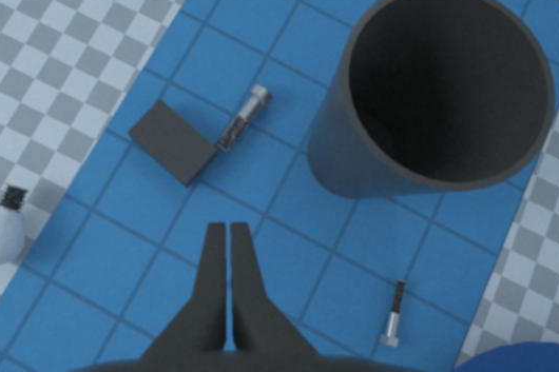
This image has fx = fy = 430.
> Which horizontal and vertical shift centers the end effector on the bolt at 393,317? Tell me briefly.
Go 3.7 in to the right and 4.4 in down.
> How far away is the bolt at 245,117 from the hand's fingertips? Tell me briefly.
The bolt at 245,117 is 6.4 in away.
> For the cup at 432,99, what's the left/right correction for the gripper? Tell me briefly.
Estimate: 4.2 in to the right.
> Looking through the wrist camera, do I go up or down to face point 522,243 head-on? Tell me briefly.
Down, in the camera frame.
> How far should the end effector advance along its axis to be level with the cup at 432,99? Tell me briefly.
5.1 in.
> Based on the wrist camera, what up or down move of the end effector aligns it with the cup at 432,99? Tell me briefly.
A correction of 0.4 in up.
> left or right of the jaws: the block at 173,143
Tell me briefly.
Left, no doubt.
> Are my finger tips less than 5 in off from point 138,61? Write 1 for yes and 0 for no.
0
